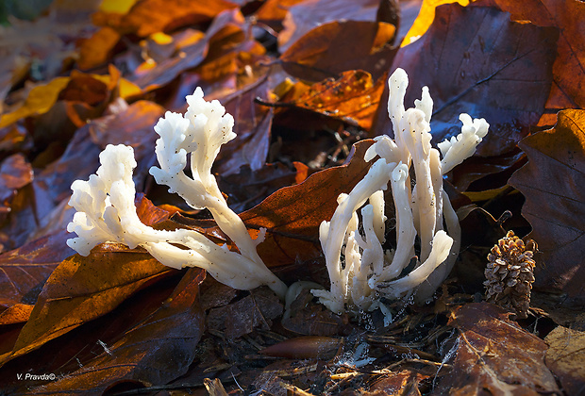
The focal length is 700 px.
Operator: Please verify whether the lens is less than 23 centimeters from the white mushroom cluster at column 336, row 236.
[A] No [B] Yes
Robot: B
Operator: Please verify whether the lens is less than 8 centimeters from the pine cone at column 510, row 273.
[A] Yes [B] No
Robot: B
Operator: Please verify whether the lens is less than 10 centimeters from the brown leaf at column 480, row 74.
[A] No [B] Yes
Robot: A
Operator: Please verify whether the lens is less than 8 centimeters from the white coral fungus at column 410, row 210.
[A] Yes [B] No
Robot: B
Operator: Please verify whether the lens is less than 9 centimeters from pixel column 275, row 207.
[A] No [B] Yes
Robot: A
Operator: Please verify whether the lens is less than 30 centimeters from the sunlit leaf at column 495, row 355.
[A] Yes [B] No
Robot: A
